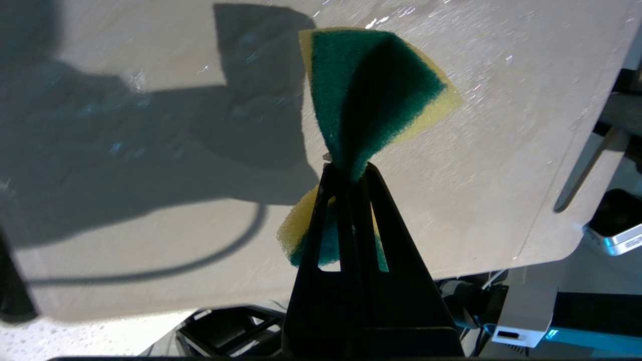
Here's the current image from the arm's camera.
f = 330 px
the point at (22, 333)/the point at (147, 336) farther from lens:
The point at (147, 336).
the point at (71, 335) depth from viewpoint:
28.4 centimetres.
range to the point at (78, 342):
28.9 centimetres.
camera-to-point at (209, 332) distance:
79.0 centimetres.
